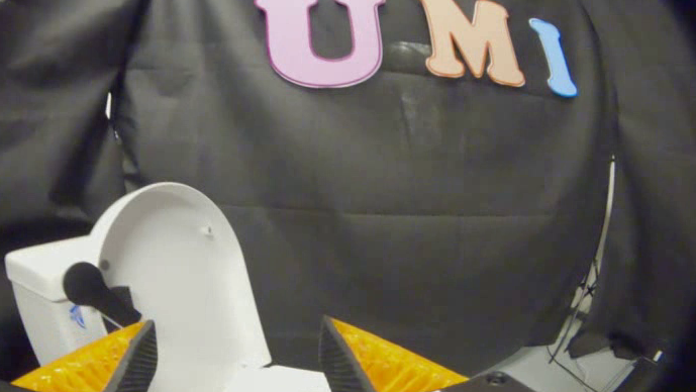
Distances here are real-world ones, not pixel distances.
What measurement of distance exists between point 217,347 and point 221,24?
0.827 metres

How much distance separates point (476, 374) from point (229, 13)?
143.4 cm

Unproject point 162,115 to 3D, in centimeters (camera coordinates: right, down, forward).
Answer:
(-42.8, -22.6, 67.4)

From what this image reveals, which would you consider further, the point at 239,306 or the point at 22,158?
the point at 239,306

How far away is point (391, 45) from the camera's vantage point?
723 mm

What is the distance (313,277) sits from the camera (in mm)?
770

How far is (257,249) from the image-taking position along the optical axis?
29.34 inches

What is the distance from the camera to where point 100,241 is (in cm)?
24.6

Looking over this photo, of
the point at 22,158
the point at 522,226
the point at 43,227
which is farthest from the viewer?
the point at 522,226

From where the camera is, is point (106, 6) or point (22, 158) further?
point (106, 6)

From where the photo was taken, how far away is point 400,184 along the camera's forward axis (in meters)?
0.772

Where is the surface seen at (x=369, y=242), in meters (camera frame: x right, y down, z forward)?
(0.053, 0.125, 0.777)

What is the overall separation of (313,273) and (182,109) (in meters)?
0.550

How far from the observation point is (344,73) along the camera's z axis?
2.381 ft

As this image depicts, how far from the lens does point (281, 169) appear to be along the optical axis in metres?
0.735

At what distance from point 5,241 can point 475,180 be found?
97.5 centimetres

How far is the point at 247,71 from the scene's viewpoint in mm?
703
